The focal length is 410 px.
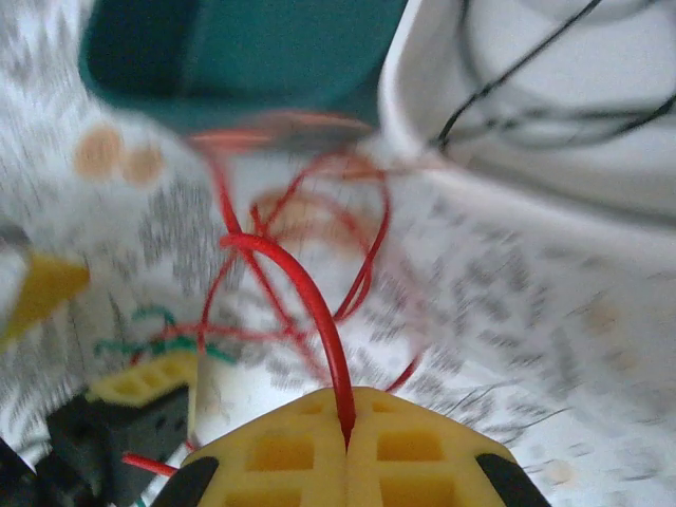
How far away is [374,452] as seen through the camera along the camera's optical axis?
6.5cm

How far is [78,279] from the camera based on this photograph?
235mm

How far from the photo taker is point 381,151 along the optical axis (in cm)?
22.0

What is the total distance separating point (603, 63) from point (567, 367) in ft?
0.478

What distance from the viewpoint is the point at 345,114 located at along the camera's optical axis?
0.577 feet

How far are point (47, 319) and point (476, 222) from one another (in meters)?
0.260

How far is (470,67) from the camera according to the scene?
0.693 feet

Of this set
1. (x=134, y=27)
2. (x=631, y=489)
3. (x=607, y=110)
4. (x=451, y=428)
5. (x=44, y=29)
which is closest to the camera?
(x=451, y=428)

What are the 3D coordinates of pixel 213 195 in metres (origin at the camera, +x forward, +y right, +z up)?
(0.242, -0.075, 0.034)

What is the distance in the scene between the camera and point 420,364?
0.624 ft

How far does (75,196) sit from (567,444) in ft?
1.019

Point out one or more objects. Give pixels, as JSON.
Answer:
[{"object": "red cable", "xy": [308, 297]}]

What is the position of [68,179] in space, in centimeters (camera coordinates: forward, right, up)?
(27.6, -18.5, 5.0)

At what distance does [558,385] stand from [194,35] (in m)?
0.289

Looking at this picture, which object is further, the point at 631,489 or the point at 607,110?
the point at 607,110

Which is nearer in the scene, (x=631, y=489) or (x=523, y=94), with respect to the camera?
(x=631, y=489)

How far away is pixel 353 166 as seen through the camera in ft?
0.732

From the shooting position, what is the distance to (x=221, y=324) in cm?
22.1
